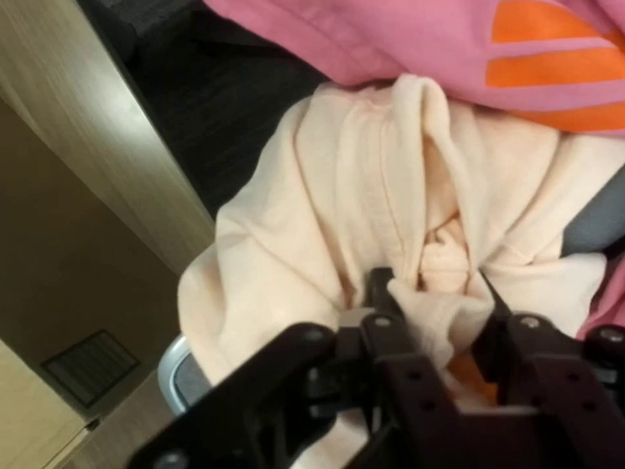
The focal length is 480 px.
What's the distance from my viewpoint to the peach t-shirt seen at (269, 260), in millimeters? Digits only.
157
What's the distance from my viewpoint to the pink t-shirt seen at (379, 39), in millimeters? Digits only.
155
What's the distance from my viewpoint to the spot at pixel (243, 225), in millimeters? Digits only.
164
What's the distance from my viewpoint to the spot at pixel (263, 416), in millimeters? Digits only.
95
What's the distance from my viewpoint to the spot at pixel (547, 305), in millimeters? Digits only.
163
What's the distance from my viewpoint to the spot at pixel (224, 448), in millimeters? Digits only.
85
